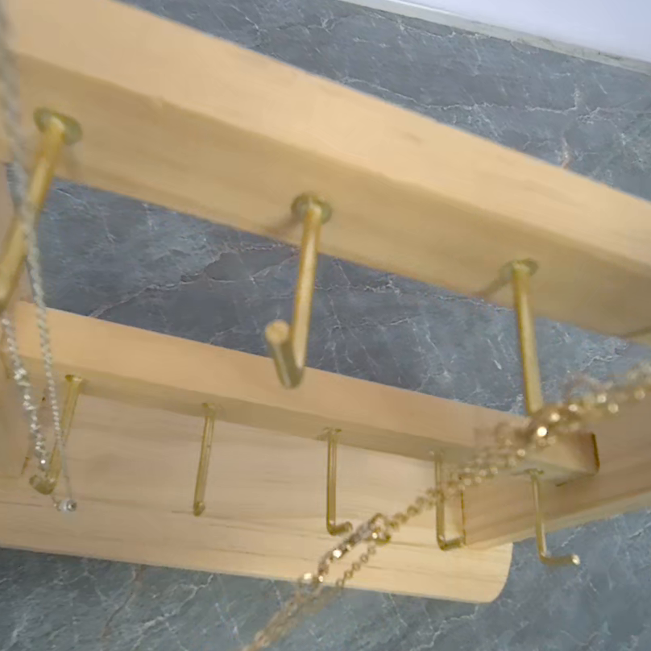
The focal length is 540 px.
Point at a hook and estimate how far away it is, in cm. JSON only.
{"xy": [288, 337], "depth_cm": 7.6}
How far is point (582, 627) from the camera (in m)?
0.281
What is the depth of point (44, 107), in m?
0.076
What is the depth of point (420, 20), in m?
0.426
